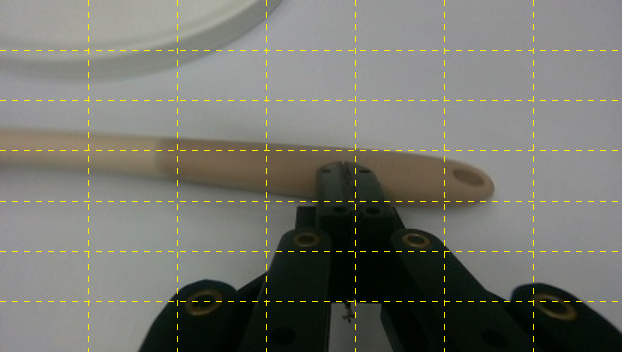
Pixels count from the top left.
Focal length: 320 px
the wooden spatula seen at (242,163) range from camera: 11.3 centimetres
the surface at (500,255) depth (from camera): 11.8 centimetres
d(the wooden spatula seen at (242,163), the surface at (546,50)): 17.9 centimetres
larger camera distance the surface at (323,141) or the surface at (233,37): the surface at (233,37)
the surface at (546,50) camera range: 17.5 centimetres
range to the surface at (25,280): 10.7 centimetres
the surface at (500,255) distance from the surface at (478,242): 0.9 centimetres
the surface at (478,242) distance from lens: 12.1 centimetres
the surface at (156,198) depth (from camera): 12.3 centimetres
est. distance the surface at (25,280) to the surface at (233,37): 13.3 centimetres
